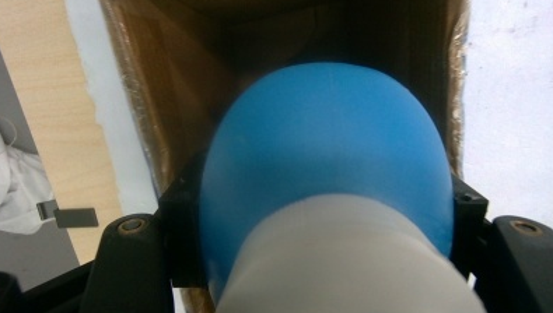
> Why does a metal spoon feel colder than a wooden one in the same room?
Metal conducts heat away from your hand faster than wood does.
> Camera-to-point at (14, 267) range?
113.9 centimeters
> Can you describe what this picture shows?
A gripper with black jaws holds a rounded object with a pale end above an open box on a table.
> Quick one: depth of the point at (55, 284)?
7.3 centimeters
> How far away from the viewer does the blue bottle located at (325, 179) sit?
7.4 centimeters
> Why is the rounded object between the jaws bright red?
It's blue, not red.
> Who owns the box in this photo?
The photo can't tell me who owns the box.
